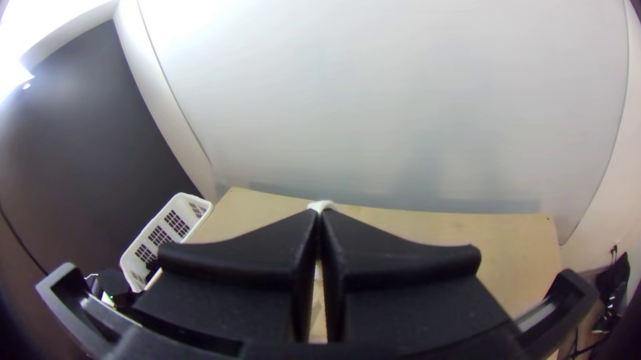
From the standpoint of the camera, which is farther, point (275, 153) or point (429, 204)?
point (275, 153)

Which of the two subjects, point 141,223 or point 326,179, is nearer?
point 326,179

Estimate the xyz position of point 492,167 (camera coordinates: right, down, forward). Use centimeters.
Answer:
(49.2, 4.1, 52.3)

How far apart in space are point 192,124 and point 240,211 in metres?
0.617

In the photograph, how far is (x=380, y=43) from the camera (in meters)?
0.489

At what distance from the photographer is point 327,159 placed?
2.626 feet

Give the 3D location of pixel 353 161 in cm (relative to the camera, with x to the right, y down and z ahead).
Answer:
(10.7, 2.7, 75.2)

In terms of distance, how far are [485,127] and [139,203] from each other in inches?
79.55

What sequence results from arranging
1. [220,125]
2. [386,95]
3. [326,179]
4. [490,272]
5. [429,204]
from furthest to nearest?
[220,125] → [326,179] → [429,204] → [386,95] → [490,272]

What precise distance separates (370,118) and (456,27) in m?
0.343

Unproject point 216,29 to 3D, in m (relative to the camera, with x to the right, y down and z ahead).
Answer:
(-0.370, -0.435, 0.663)

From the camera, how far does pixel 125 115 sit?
1184 mm

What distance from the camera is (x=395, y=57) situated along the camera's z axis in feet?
1.624

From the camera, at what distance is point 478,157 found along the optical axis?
0.532 m

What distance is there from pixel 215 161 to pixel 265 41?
33.04 inches

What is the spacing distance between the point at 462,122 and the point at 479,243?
31.0 cm

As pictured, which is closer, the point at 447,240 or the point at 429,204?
the point at 447,240

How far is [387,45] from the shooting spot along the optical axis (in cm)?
48.4

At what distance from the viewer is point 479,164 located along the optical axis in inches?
21.33

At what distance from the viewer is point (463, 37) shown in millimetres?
388

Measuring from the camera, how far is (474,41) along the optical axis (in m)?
0.378

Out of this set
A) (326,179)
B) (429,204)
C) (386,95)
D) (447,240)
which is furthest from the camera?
(326,179)

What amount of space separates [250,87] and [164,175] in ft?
4.232
